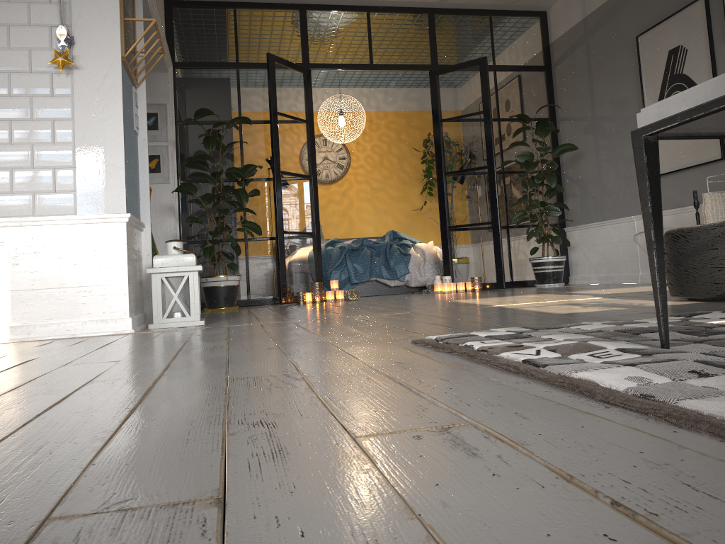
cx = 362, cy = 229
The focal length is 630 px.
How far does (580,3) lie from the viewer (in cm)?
624

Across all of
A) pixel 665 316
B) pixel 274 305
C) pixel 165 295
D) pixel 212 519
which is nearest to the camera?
pixel 212 519

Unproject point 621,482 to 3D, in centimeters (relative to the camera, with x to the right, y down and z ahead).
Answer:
(23, 23, 56)

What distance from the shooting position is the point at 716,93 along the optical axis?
1.08 meters

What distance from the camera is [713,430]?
2.26 feet

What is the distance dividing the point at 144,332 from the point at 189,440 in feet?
7.88

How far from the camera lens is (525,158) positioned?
19.5 feet

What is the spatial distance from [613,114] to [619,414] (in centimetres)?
552

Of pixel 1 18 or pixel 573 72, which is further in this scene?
pixel 573 72

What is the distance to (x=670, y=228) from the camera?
4709 millimetres

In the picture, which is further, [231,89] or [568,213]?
[568,213]

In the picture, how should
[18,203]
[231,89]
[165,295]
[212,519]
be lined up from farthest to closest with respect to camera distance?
[231,89] > [165,295] > [18,203] > [212,519]

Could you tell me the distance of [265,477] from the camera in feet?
2.14

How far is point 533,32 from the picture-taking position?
270 inches

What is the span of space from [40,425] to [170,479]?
445 millimetres

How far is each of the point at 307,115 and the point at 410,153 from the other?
330 centimetres

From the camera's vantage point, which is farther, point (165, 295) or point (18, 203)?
point (165, 295)

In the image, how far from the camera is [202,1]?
20.1ft

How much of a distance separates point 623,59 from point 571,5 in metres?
1.13

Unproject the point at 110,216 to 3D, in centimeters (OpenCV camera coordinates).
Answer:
(-125, -6, 312)

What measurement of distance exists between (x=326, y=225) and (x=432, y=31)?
3300 millimetres

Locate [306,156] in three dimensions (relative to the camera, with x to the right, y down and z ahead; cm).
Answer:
(-55, -70, 610)

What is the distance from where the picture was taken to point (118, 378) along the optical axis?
1473 mm
